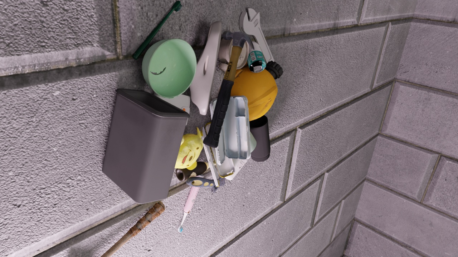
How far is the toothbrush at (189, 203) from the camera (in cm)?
114.5
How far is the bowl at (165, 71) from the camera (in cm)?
83.5
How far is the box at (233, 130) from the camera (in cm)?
101.2
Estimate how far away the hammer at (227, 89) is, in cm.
92.6
